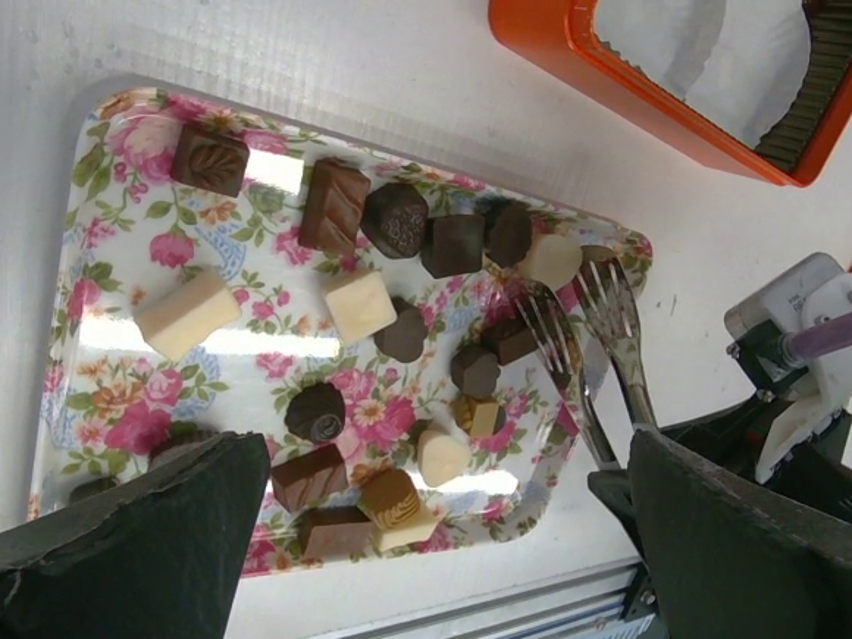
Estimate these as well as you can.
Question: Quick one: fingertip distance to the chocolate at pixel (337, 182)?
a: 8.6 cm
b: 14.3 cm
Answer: b

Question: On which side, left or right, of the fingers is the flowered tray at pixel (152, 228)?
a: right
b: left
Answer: b

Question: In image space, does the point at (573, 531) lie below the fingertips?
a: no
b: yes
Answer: b

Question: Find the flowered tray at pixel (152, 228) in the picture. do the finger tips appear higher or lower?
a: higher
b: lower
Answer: b

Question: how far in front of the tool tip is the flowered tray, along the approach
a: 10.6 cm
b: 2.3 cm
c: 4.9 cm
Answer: a

